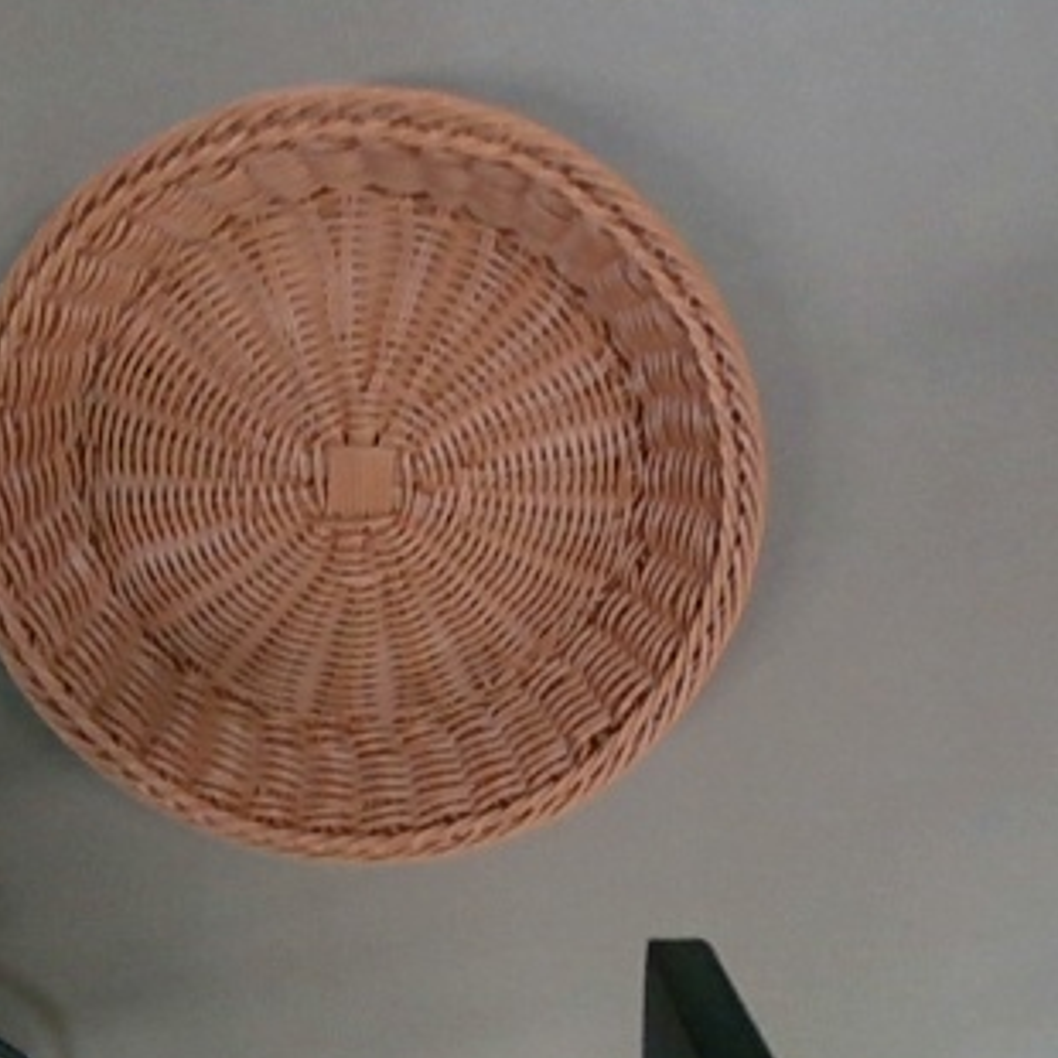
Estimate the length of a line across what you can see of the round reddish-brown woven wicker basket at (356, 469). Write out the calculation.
True size ≈ 29.0 cm
Opposite edges: (360, 90), (360, 858)
Apparent size = 858 − 90 = 768 px
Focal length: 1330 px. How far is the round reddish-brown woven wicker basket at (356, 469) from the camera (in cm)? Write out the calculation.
Depth = focal length × true size / apparent size = 1330 × 29.0 / 768 = 50.2 cm
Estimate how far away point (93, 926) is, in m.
0.593
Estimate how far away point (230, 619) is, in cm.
53.4
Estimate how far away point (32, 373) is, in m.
0.471
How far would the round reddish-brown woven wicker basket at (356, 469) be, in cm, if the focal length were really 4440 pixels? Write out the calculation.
Depth = focal length × true size / apparent size = 4440 × 29.0 / 768 = 167.7 cm
